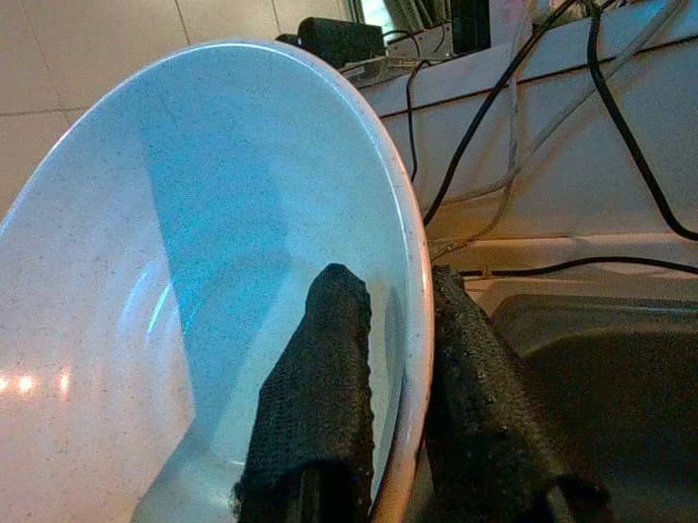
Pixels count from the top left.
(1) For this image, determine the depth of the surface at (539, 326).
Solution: 14.7 inches
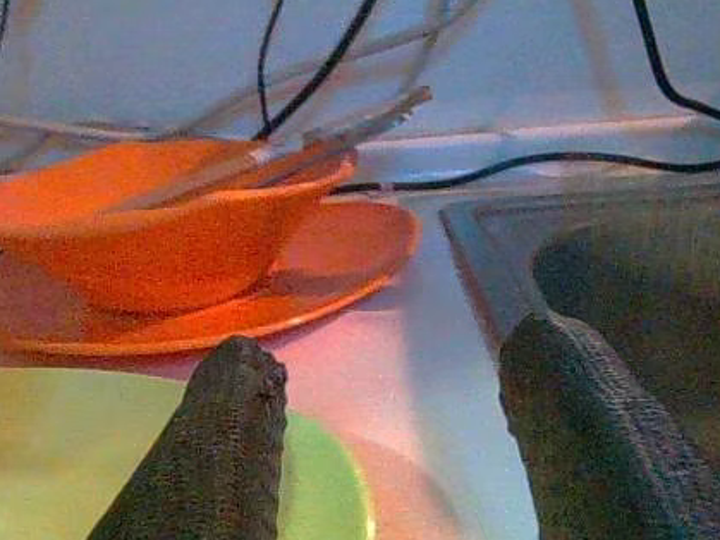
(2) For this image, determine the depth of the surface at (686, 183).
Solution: 18.2 inches
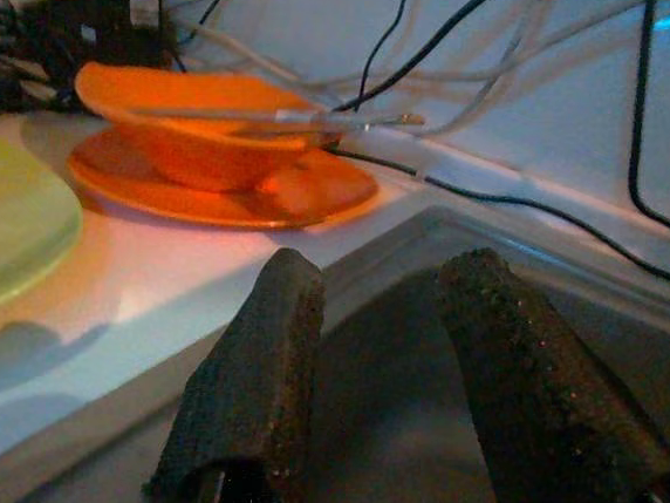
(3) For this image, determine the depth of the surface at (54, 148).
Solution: 14.0 inches
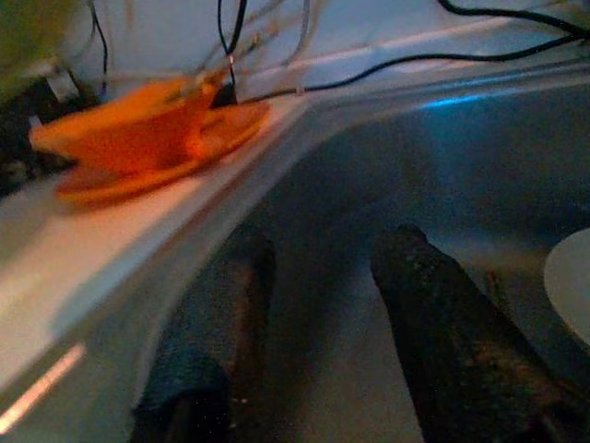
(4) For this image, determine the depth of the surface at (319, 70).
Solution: 16.9 inches
